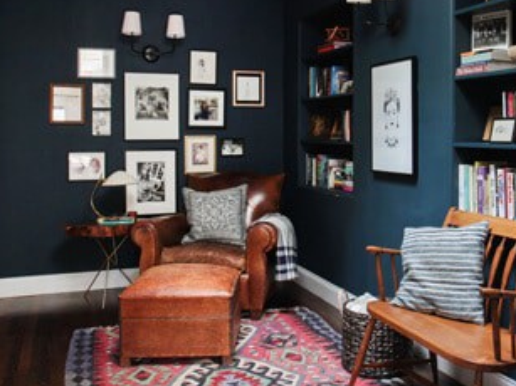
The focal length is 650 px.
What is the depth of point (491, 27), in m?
3.105
